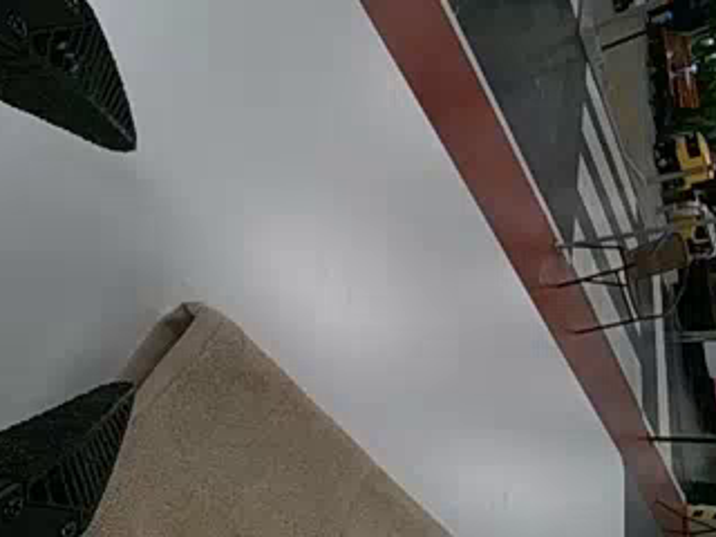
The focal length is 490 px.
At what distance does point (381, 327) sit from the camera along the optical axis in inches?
17.01

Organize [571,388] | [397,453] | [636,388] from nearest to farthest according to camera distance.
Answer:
[397,453] < [571,388] < [636,388]

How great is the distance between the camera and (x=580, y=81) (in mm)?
5423

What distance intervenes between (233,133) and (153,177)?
0.076 metres

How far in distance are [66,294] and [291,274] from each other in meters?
0.157

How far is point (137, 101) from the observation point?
0.905ft

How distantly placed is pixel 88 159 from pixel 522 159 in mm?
3472

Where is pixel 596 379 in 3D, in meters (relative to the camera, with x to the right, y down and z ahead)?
(1.871, 0.875, 3.945)

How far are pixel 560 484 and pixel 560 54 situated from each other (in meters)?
5.121

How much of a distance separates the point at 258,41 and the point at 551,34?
5.241 m

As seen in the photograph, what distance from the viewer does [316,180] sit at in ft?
1.292

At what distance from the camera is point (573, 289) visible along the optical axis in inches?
151.38

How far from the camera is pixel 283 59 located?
385 mm

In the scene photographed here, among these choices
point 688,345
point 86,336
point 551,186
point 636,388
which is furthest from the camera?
point 688,345

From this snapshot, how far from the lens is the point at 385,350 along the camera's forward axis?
43.0cm

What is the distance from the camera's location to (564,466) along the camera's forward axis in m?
0.739

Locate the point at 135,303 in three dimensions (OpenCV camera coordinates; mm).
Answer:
(-122, 19, 256)

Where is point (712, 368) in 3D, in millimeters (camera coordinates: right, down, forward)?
(5426, 1530, 7771)

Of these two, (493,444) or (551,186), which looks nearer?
(493,444)

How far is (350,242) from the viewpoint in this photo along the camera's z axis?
1.360ft

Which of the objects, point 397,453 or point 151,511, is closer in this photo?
point 151,511

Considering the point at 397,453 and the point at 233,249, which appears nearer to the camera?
the point at 233,249

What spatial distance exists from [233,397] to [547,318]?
3245 millimetres
